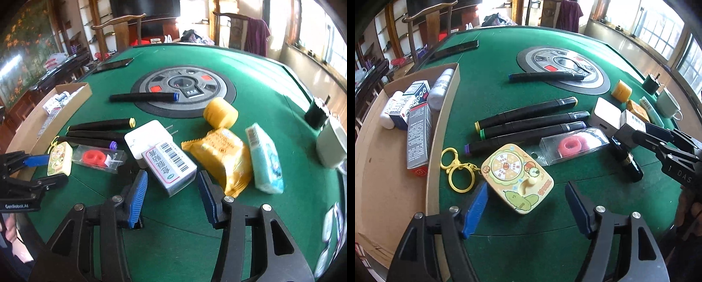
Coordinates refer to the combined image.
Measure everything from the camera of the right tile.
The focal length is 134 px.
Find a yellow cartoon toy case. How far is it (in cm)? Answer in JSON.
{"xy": [518, 176], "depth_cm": 11.4}
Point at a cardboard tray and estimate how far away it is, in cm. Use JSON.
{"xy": [441, 121], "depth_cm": 13.1}
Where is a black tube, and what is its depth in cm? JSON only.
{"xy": [628, 161], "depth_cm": 13.6}
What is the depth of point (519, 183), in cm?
11.1
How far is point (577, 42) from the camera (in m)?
0.39
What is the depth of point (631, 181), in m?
0.14
